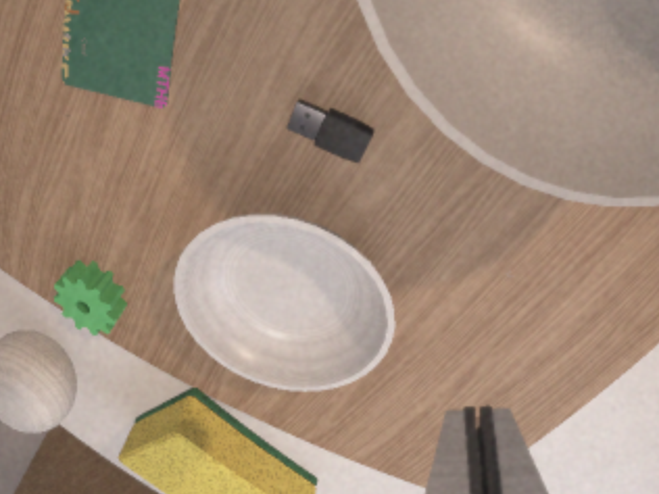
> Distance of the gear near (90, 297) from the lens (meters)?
0.257 m
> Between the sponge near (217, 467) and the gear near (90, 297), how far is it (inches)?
4.6 in
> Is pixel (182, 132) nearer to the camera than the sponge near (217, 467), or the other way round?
Pixel (182, 132)
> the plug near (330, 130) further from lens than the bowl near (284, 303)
No
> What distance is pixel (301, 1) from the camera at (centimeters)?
17.8 cm
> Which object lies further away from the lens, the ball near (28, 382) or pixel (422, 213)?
The ball near (28, 382)
